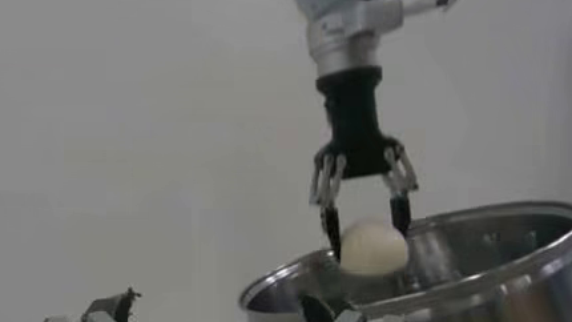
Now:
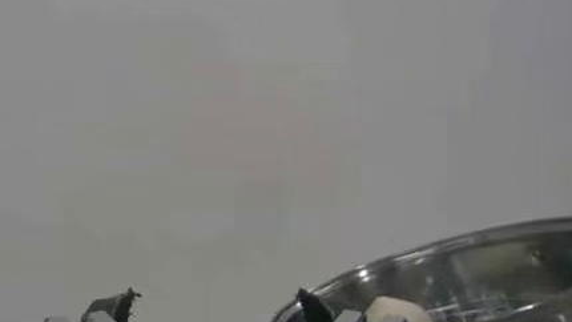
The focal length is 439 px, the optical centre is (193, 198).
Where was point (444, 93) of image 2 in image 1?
[417, 83]
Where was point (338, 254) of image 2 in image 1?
[309, 236]
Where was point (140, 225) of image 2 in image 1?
[115, 202]
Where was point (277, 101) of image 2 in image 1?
[254, 84]
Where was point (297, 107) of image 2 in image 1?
[274, 90]
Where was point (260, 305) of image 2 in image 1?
[231, 283]
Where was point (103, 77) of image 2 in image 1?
[81, 52]
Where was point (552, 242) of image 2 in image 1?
[505, 225]
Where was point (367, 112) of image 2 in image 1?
hidden
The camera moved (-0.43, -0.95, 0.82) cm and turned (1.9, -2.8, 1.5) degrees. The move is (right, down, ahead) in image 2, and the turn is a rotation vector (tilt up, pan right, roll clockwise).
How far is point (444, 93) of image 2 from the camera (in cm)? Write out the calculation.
Same point in image 1: (417, 83)
Lens distortion: small
Corrected for the turn = (417, 83) rotated by (-1.9, 2.8, -1.5) degrees = (440, 89)
Parallax in x = 440 − 444 = -4 px, too small to triangulate
Estimated depth ≈ 74.6 cm
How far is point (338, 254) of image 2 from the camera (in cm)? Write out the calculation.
Same point in image 1: (309, 236)
Lens distortion: small
Corrected for the turn = (309, 236) rotated by (-1.9, 2.8, -1.5) degrees = (334, 248)
Parallax in y = 248 − 254 = -6 px, too small to triangulate
Estimated depth ≈ 69.0 cm
